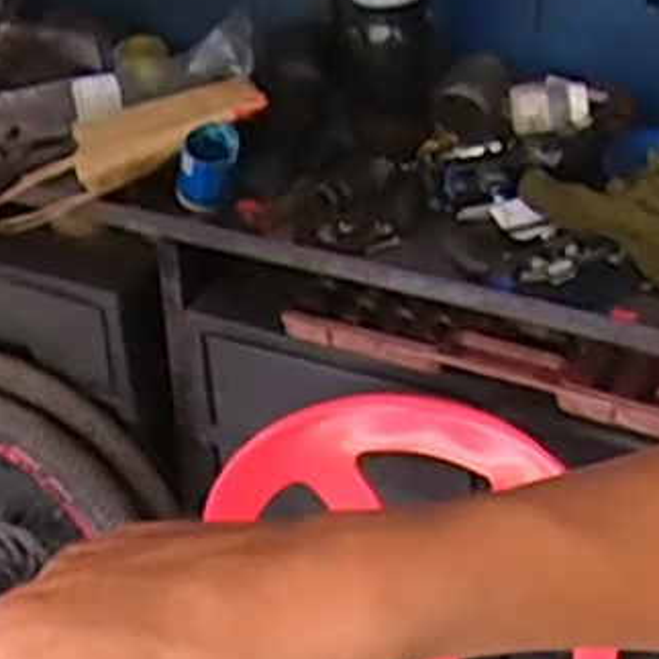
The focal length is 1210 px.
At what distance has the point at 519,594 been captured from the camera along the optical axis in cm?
33.2

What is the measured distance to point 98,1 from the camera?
165.8cm

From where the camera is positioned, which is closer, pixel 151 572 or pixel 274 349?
pixel 151 572

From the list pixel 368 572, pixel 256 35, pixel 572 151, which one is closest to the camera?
pixel 368 572

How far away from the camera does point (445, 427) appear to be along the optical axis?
110.2cm

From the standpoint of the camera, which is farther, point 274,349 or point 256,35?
point 256,35

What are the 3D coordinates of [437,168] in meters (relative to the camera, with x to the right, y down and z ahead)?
(0.111, -0.165, 1.229)

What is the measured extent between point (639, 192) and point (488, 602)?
815 millimetres

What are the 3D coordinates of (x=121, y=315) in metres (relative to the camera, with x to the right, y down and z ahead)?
(-0.229, -0.017, 1.358)

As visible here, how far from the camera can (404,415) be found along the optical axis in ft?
3.688

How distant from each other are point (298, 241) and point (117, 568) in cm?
89.4

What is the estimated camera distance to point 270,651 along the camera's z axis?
319 mm

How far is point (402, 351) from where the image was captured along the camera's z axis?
1178 mm

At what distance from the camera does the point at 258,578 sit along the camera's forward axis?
0.328 meters

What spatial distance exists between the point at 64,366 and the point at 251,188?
0.338 m

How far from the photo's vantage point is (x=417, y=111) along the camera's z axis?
1.357m

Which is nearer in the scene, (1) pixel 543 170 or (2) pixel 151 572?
(2) pixel 151 572

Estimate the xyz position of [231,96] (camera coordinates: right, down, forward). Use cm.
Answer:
(-10.4, -24.7, 127.8)

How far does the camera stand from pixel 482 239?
1182mm

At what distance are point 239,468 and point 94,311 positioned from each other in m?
0.295

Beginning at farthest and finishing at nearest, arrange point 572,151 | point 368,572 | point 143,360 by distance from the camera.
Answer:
point 143,360, point 572,151, point 368,572

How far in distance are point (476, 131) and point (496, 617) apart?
103.0 centimetres

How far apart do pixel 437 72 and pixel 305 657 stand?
1110 millimetres
